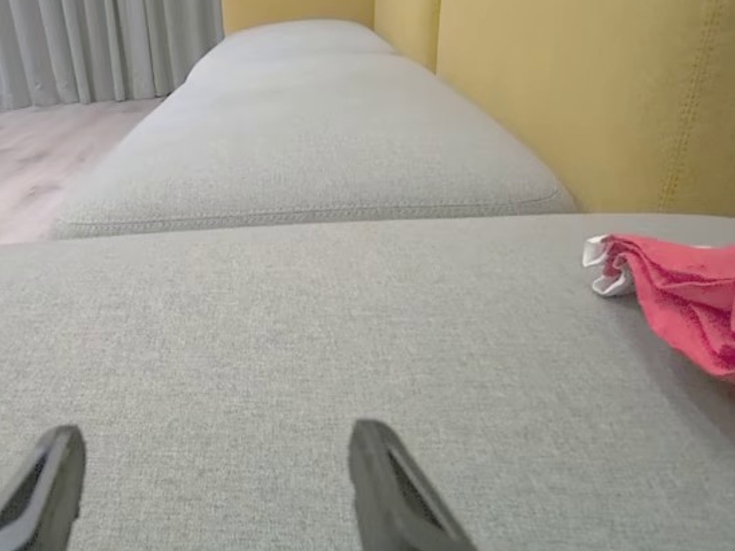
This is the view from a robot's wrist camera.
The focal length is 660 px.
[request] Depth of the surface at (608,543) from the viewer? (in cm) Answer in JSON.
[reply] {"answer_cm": 21.9}
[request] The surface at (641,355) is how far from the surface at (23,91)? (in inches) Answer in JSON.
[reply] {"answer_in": 158.4}
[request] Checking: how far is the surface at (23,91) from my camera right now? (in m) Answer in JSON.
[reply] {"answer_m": 3.610}
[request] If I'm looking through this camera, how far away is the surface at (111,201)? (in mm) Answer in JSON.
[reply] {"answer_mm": 679}
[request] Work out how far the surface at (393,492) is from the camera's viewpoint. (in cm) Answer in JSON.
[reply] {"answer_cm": 9.0}
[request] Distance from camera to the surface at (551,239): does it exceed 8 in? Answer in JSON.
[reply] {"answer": true}
